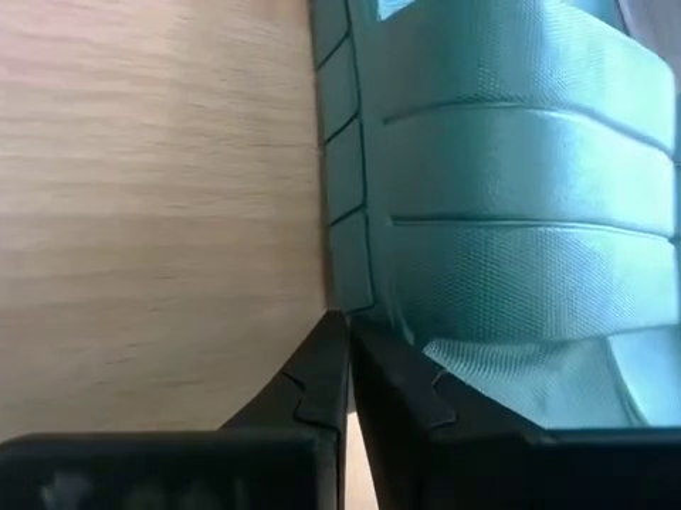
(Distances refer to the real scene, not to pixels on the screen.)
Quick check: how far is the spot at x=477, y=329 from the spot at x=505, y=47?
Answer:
5.9 cm
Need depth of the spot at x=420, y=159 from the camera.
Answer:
10.6 cm
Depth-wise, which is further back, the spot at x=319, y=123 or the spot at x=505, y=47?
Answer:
the spot at x=319, y=123
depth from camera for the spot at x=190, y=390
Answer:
10.1 cm
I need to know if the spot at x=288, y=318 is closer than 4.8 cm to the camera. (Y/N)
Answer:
N
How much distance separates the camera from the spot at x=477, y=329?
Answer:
10.0 cm
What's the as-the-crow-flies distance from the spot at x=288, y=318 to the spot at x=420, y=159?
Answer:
5.1 cm
